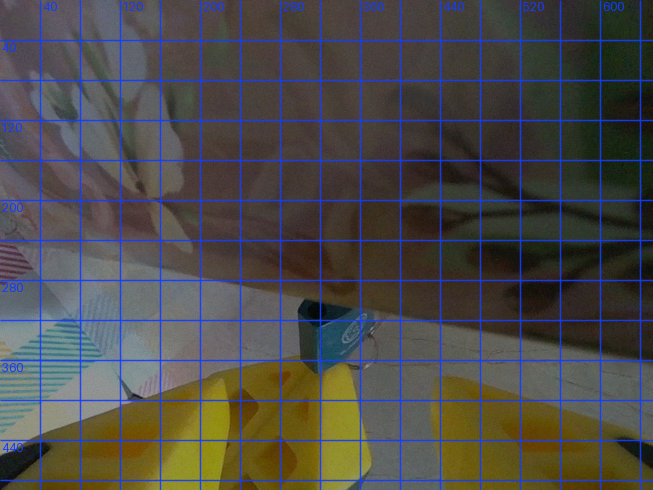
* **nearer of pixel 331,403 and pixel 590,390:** pixel 331,403
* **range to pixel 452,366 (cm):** 16.8
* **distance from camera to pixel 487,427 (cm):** 6.7
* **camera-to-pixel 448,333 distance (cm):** 15.9
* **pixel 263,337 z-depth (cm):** 25.5
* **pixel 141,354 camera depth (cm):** 46.4
